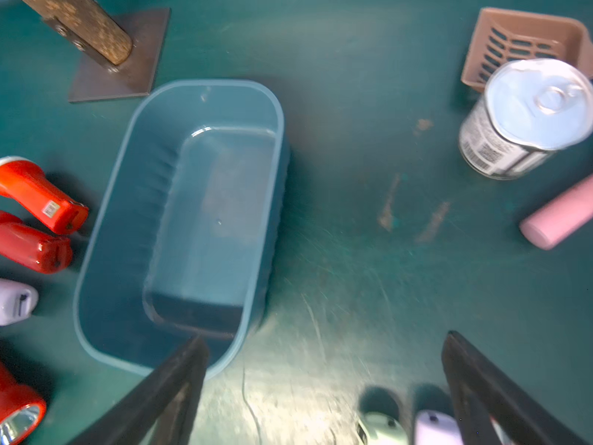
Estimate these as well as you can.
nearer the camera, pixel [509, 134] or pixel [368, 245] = Pixel [509, 134]
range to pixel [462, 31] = 10.7 inches
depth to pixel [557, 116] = 6.9 inches
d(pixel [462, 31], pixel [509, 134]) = 6.9 inches
